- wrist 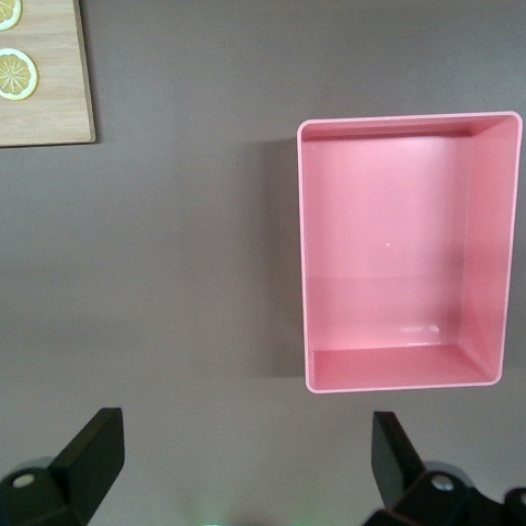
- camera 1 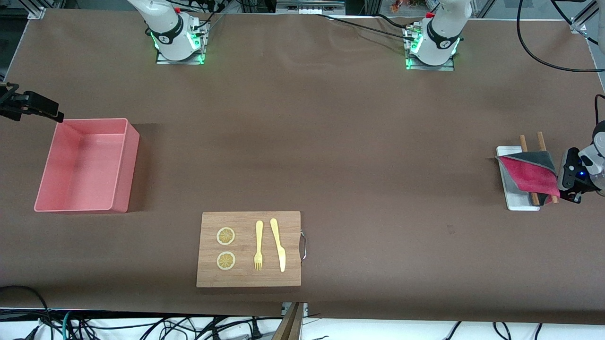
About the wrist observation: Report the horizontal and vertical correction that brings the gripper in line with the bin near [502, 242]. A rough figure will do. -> 275mm right / 47mm up
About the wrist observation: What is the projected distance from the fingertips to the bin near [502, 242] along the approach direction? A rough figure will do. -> 337mm
